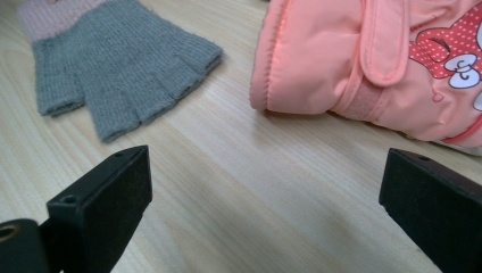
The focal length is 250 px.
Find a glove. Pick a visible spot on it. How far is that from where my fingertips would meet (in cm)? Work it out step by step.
Where the fingertips would meet: pixel (260, 150), depth ≈ 11.2 cm
Glove: pixel (121, 63), depth ≈ 16.4 cm
Ahead = object depth − fingertip depth = 16.4 − 11.2 = 5.2 cm
Right of the fingertips ≈ -8.9 cm
Down from the fingertips ≈ -5.5 cm
Distance = √(ahead² + right² + down²) = √(5.2² + (-8.9)² + (-5.5)²) = 11.7 cm
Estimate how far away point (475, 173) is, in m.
0.12
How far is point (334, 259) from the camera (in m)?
0.11
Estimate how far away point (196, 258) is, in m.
0.12
